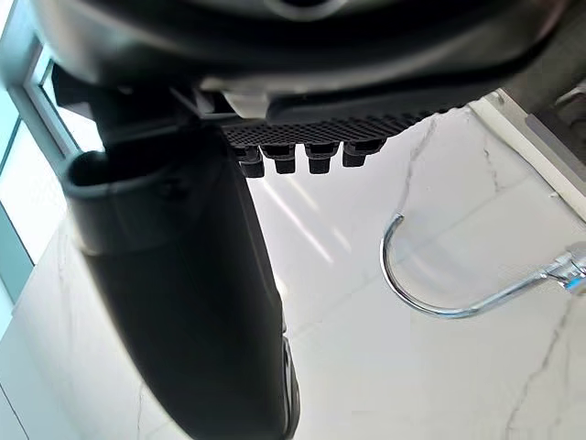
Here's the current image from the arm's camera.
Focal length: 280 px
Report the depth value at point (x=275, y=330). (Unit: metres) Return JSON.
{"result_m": 0.072}
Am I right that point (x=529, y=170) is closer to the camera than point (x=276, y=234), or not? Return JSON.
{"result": true}
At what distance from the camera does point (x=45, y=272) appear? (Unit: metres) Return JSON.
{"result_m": 0.929}
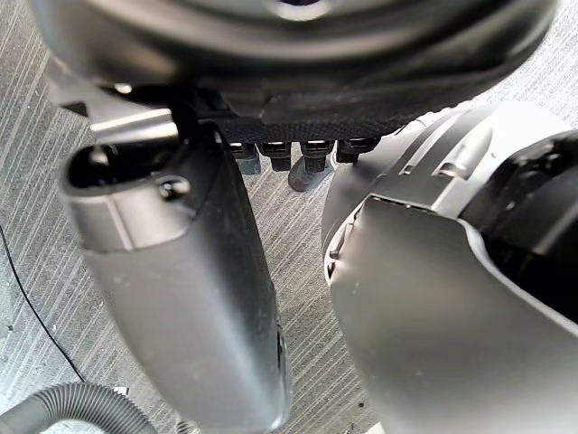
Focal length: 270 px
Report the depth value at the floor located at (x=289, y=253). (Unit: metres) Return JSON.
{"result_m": 0.647}
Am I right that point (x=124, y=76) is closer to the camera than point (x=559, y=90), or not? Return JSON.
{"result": true}
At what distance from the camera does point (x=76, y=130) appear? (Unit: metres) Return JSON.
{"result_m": 0.621}
